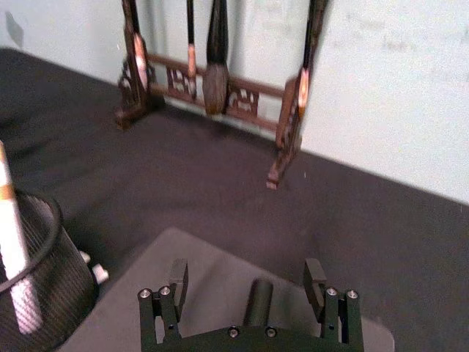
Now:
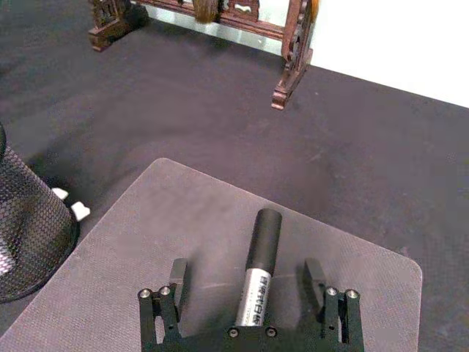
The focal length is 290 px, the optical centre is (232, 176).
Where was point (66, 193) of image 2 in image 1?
[89, 257]
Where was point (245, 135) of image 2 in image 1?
[243, 210]
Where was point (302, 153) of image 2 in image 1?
[291, 228]
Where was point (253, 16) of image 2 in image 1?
[253, 114]
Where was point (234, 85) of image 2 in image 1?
[235, 165]
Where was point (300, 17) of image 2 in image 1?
[290, 119]
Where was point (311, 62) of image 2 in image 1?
[301, 148]
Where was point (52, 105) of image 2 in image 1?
[80, 176]
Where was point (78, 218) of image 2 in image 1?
[98, 281]
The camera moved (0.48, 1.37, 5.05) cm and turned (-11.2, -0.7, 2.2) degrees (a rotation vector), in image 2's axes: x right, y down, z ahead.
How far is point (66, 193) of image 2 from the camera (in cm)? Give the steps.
Same point in image 1: (89, 257)
Lens distortion: small
Without the rotation = (89, 257) rotated by (11.2, 0.7, -2.2) degrees = (100, 203)
Shift in x = 100 - 66 = 34 px
Pixels from centre = 100 - 232 = -132 px
Depth = (focal length * move right - pixels from centre * move ahead) / shift = (290 * 0.48 - (-132) * 5.05) / 34 = (139.2 - (-666.6)) / 34 = 805.8 / 34 = 23.7 cm
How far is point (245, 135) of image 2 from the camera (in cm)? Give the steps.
Same point in image 1: (243, 210)
Lens distortion: small
Without the rotation = (243, 210) rotated by (11.2, 0.7, -2.2) degrees = (247, 153)
Shift in y = 153 - 135 = 18 px
Pixels from centre = 153 - 176 = -23 px
Depth = (focal length * move down - pixels from centre * move ahead) / shift = (290 * 1.37 - (-23) * 5.05) / 18 = (397.3 - (-116.15)) / 18 = 513.45 / 18 = 28.5 cm
